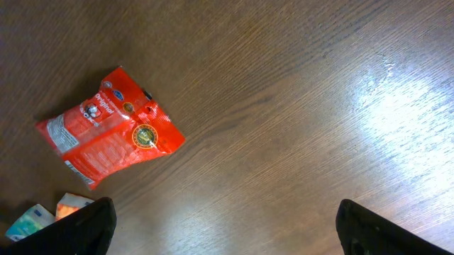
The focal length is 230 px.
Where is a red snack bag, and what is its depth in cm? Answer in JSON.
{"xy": [115, 132], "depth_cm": 25.5}
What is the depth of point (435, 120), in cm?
25.1
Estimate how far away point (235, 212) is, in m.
0.330
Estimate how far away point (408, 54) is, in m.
0.228
